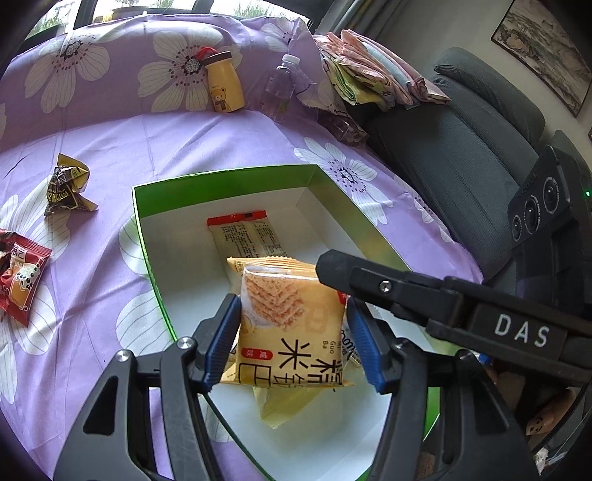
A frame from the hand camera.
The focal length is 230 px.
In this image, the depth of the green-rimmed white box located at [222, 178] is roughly 189 mm.
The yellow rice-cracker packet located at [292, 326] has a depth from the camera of 95 mm.
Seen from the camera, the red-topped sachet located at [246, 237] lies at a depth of 223 mm.
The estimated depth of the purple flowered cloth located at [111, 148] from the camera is 227 mm.
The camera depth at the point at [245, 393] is 143 mm.
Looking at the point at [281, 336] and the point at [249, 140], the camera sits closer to the point at [281, 336].
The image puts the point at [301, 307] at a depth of 98 mm.
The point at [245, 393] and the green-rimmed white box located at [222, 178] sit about 181 mm from each other.
